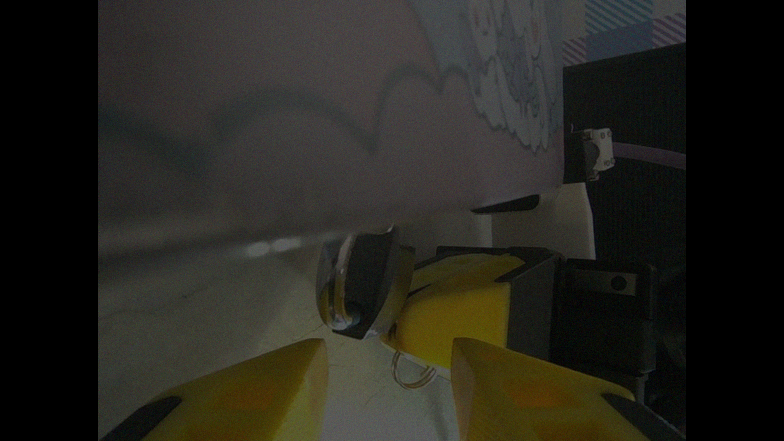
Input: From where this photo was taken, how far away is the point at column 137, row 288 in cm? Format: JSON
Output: {"value_cm": 7.7}
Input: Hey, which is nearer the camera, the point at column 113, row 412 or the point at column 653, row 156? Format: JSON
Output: {"value": "point at column 113, row 412"}
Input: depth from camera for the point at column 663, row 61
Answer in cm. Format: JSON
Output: {"value_cm": 39.6}
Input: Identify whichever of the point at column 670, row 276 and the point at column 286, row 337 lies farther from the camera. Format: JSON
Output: {"value": "point at column 670, row 276"}
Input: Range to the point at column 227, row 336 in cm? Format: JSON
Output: {"value_cm": 9.6}
